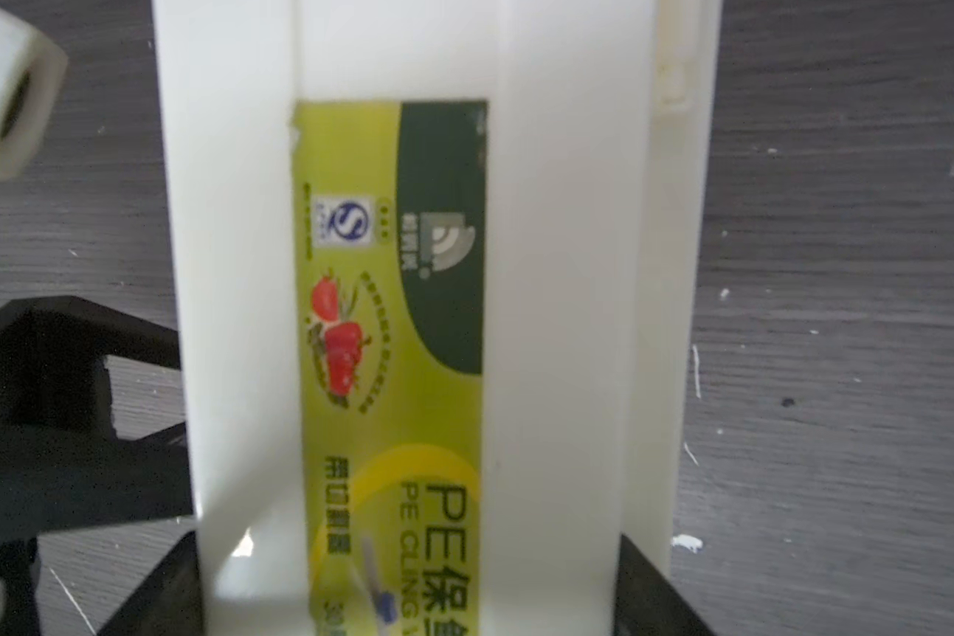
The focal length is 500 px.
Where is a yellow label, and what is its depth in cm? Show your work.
Pixel: (386, 165)
Edges: (302, 408), (480, 408)
Size in pixels = 480 − 302 = 178 px
Real size ≈ 2.7 cm
Depth = focal length × real size ÷ size in pixels = 500 × 2.7 ÷ 178 = 7.6 cm
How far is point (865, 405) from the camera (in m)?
0.15
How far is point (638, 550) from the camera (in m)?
0.08
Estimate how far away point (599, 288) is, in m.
0.07
